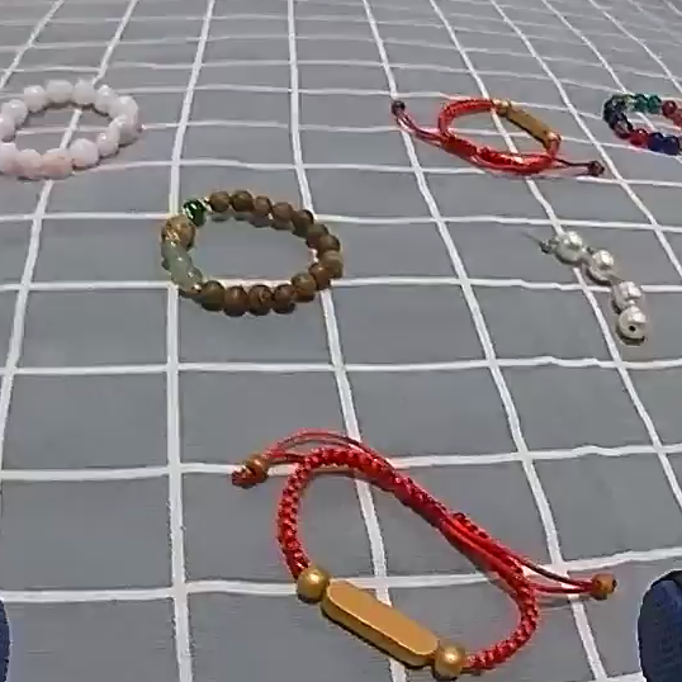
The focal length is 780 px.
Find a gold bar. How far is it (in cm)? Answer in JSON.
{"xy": [345, 606], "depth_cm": 17.5}
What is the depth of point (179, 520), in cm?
19.3
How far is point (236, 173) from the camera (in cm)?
30.3
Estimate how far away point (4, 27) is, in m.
0.409
